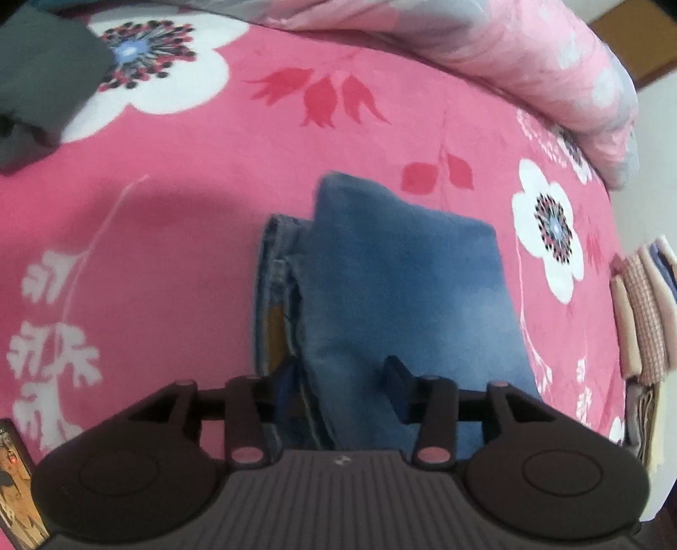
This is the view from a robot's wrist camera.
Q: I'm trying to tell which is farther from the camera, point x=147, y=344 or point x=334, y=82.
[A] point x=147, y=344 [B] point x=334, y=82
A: B
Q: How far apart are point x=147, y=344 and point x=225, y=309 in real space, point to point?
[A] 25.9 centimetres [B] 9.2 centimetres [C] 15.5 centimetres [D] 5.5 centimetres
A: D
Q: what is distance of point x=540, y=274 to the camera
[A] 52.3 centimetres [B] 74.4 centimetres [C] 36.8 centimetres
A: C
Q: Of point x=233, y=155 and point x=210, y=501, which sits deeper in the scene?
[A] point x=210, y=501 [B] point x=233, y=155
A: B
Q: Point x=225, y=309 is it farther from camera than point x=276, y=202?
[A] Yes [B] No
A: B
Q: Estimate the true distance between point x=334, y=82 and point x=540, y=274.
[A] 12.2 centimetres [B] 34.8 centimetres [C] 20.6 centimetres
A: B
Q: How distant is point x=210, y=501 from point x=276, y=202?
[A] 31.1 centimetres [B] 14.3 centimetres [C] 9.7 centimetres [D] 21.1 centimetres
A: D
